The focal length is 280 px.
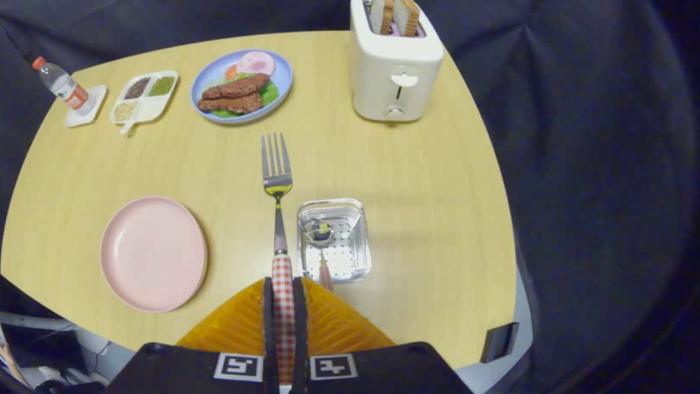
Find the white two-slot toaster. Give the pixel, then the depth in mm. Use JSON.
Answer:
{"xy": [394, 73], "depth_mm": 340}

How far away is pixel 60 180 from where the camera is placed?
369 mm

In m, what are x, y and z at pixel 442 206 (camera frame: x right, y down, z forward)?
(0.149, 0.021, 0.425)

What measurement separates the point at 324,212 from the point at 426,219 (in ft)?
0.565

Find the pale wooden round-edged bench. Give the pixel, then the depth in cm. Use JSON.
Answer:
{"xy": [96, 165], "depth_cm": 39.4}

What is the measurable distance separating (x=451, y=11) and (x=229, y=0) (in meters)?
0.636

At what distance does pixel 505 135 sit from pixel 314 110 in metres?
0.760

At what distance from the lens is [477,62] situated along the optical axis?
0.779 m

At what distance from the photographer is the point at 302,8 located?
1.829 ft

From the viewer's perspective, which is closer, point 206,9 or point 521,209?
point 206,9

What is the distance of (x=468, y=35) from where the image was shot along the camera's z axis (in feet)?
2.207

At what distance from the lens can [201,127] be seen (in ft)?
1.456

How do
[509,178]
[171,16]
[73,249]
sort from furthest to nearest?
[509,178] > [171,16] > [73,249]

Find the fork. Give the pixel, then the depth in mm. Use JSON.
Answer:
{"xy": [277, 191], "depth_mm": 217}

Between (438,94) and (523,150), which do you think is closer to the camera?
(438,94)

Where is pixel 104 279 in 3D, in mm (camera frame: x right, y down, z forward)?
(-419, 198, 325)

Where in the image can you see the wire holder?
(334, 239)

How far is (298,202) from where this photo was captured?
1.367 ft

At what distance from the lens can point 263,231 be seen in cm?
39.8

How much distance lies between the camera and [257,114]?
43.1cm

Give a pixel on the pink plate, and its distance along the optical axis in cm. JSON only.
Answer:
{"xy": [153, 253], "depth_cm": 35.3}

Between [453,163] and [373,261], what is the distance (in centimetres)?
22.9
